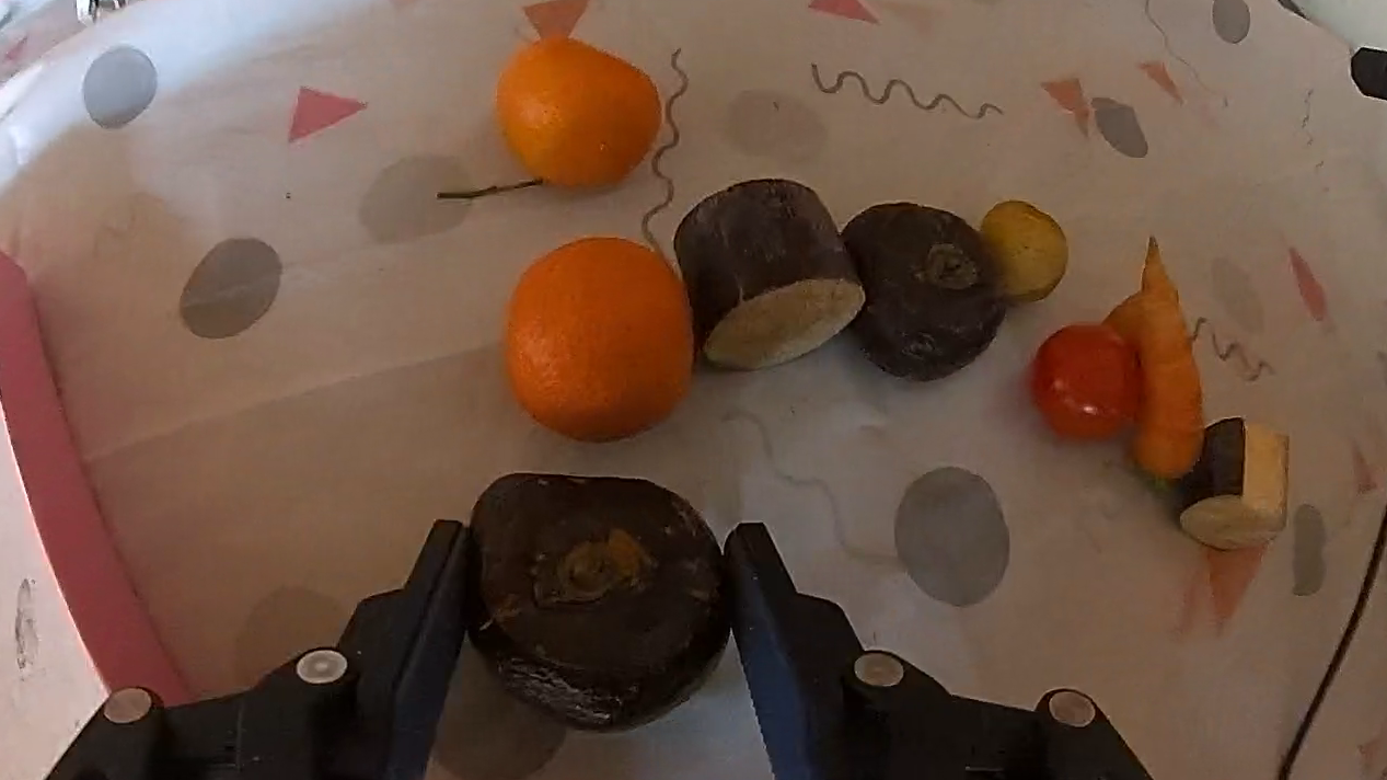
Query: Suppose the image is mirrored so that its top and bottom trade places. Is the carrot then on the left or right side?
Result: right
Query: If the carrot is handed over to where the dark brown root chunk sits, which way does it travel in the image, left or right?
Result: left
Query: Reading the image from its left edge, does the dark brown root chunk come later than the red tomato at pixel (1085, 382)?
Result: no
